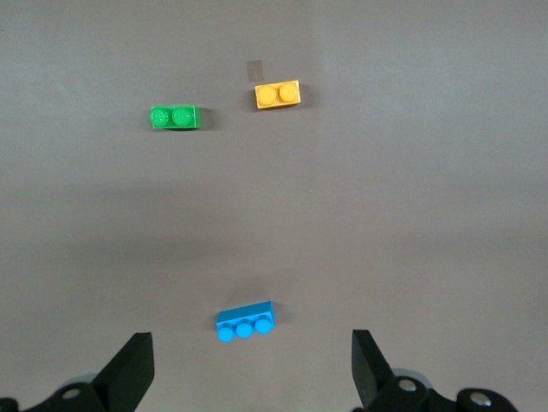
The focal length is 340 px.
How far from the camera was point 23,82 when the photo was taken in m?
0.51

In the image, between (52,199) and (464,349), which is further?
(464,349)

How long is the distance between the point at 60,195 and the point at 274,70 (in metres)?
0.40

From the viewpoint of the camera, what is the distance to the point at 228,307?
58.9cm

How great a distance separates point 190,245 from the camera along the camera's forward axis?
0.56 meters

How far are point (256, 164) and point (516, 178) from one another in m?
0.42

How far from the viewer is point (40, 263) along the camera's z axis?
0.57m

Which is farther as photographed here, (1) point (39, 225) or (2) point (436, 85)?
(1) point (39, 225)

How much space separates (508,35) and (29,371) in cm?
98.7

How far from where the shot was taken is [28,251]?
56.5 cm

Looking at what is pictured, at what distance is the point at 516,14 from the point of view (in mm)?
490

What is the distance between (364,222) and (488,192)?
0.682 ft

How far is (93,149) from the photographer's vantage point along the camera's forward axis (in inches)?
20.90

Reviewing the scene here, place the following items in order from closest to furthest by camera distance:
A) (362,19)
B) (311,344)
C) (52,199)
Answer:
(362,19) < (52,199) < (311,344)

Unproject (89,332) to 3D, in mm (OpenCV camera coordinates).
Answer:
(-333, 229, 600)

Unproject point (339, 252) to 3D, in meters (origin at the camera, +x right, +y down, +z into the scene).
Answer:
(0.111, 0.079, 0.568)

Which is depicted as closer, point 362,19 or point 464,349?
point 362,19

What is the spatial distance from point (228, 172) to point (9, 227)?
38.1 centimetres

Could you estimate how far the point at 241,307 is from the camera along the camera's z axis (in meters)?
0.59

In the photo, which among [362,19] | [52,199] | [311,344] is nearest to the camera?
[362,19]

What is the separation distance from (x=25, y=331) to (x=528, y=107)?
928 millimetres

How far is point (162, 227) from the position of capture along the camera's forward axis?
55.8 centimetres

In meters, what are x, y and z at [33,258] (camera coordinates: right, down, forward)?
(-0.411, 0.089, 0.568)
